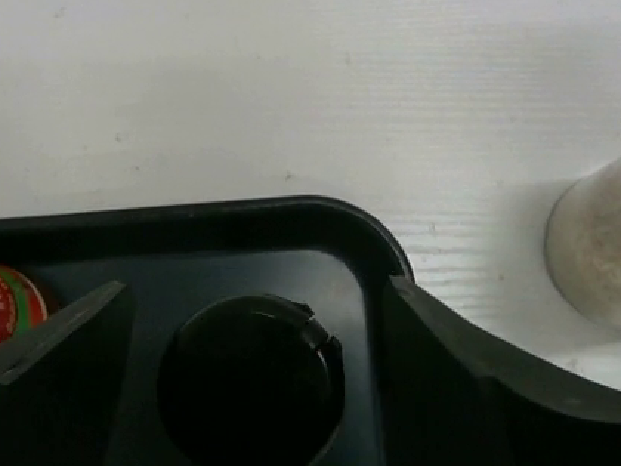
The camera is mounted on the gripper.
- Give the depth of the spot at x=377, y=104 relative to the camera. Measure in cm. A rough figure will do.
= 25
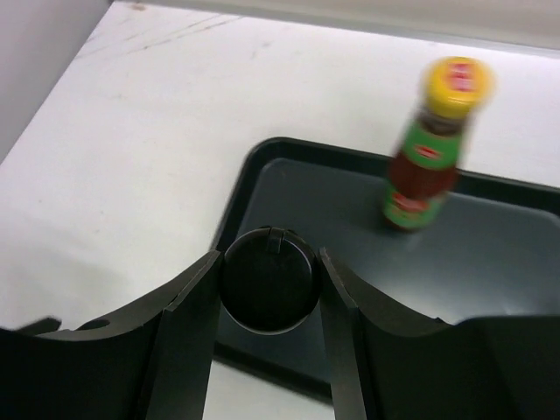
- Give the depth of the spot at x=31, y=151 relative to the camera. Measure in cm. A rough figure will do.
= 48
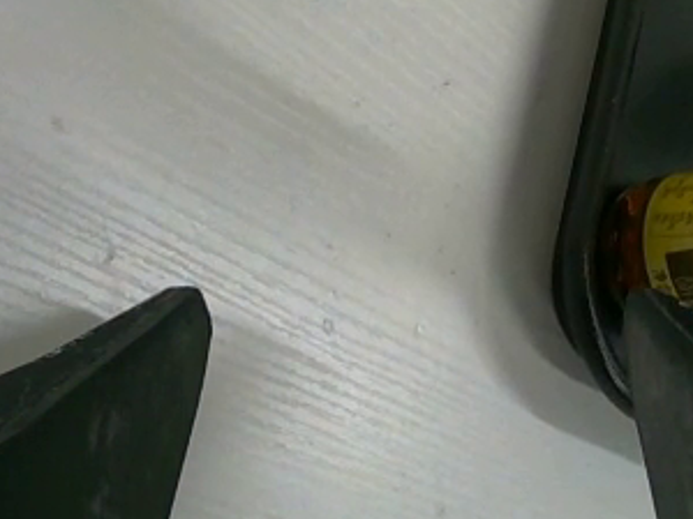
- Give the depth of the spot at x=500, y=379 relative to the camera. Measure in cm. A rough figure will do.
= 22
